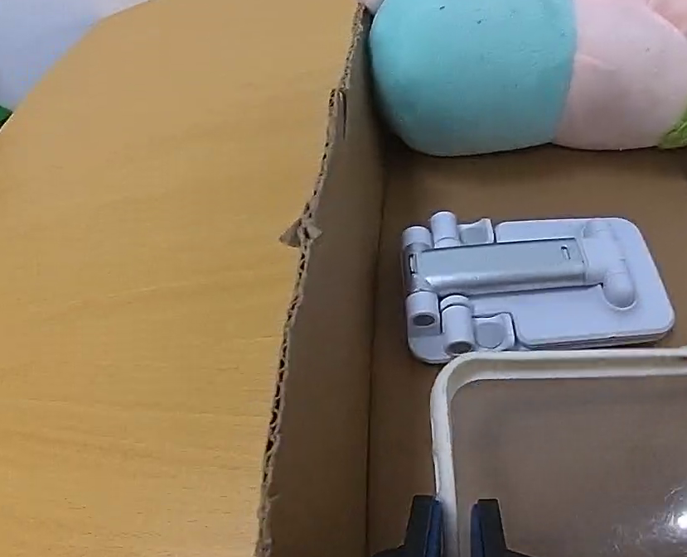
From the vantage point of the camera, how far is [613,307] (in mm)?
177

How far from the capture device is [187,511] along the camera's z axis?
0.182 m

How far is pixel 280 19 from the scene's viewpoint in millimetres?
478

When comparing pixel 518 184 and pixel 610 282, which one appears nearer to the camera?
pixel 610 282

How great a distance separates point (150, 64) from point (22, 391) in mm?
370

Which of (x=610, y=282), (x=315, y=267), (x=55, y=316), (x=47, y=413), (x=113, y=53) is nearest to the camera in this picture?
(x=315, y=267)

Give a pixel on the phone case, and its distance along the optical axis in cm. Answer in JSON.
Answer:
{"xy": [626, 466], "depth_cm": 14.9}

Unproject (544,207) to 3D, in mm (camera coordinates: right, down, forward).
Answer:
(96, -37, 236)

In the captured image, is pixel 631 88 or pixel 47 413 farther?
pixel 47 413

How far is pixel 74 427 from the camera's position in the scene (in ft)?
0.720

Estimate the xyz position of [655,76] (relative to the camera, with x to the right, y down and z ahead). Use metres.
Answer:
(0.137, -0.103, 0.194)

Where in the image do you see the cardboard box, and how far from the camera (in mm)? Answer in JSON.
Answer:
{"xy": [318, 234], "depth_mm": 143}

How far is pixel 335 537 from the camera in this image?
126mm

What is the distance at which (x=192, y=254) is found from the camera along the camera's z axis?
0.886 feet

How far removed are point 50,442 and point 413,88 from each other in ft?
0.782

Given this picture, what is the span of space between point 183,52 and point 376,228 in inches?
15.01

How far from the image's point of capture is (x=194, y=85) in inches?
16.19

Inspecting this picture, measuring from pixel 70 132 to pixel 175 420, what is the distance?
1.166 ft

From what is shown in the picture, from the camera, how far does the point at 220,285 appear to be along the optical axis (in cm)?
25.1
